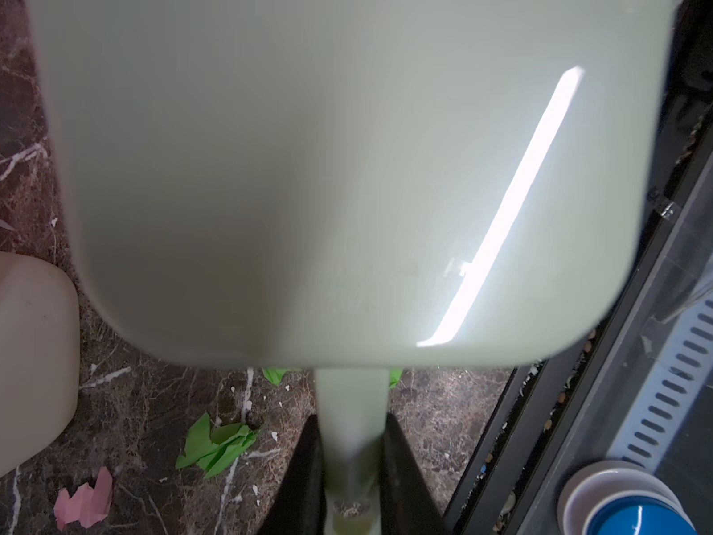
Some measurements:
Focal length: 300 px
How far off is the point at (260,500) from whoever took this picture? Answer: 29.2 centimetres
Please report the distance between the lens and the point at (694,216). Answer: 23.1 centimetres
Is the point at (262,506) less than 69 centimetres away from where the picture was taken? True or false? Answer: true
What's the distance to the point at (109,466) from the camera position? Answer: 30.9 centimetres
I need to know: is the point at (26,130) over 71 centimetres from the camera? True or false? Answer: false
